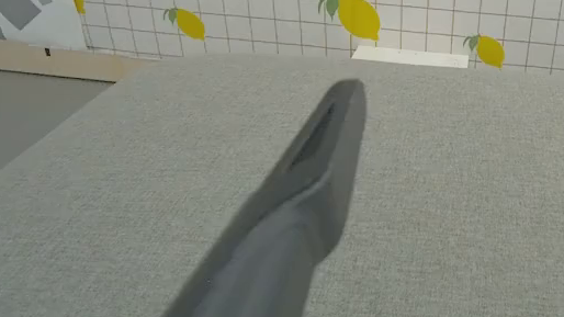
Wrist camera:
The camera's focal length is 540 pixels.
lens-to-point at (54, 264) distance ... 34.5 centimeters.
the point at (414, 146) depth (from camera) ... 37.1 centimeters.
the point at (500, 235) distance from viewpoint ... 29.3 centimeters.
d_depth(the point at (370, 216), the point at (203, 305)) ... 25.2 centimeters.
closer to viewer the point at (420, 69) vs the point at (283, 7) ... The point at (420, 69).
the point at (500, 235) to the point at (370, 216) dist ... 7.6 centimeters.
